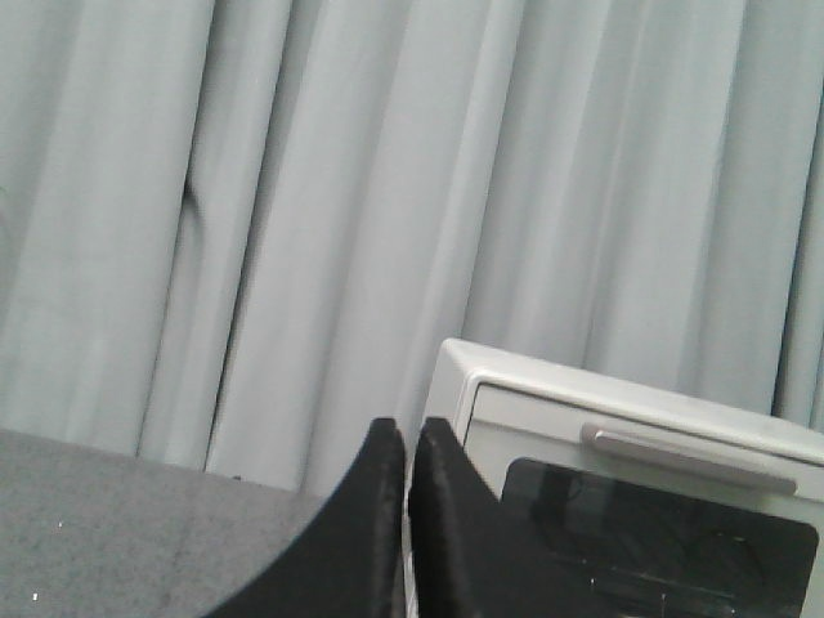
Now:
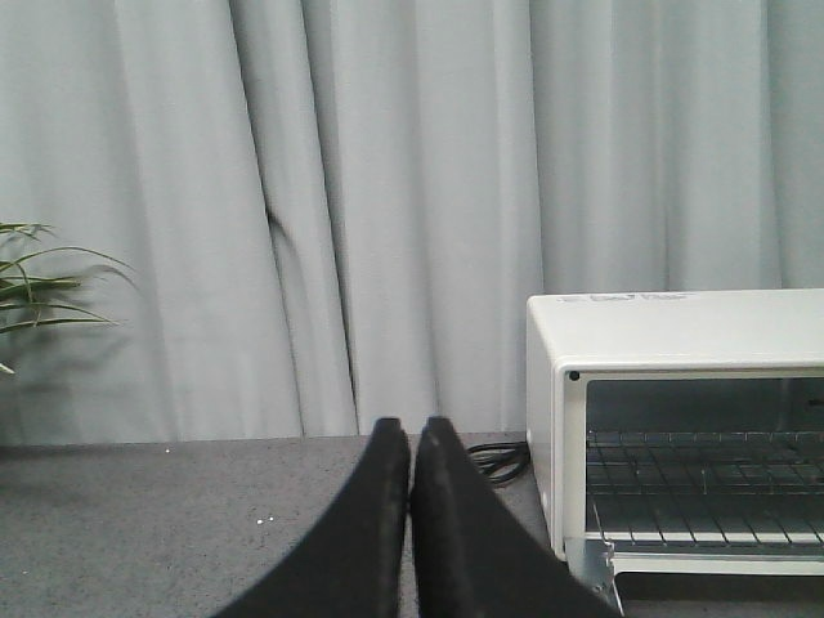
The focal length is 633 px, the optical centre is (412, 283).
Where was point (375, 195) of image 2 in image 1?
[310, 198]
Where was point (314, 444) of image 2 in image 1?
[147, 467]
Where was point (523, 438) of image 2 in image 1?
hidden
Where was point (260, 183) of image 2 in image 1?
[188, 151]
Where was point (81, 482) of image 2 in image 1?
out of view
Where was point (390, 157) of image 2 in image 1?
[338, 164]
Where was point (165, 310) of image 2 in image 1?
[24, 260]
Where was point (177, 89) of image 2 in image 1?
[131, 25]
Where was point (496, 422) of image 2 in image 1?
hidden
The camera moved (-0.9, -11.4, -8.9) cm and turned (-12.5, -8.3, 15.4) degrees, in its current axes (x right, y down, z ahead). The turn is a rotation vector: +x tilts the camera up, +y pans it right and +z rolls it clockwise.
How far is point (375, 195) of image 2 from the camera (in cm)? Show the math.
In image 1: (310, 198)
Lens distortion: small
Corrected for the turn = (310, 198) rotated by (12.5, 8.3, -15.4) degrees = (361, 74)
Parallax in y = 74 − 195 = -121 px
Pixels from centre = 74 − 283 = -209 px
Depth = (focal length × move down − pixels from centre × move ahead) / parallax = (633 × (-11.4) − (-209) × (-8.9)) / (-121) = (-7216.2 − 1860.1) / (-121) = -9076.3 / (-121) = 75.0 cm
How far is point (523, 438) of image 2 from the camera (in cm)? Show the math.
In image 1: hidden, so can't triangulate
Estimated depth ≈ 79.8 cm
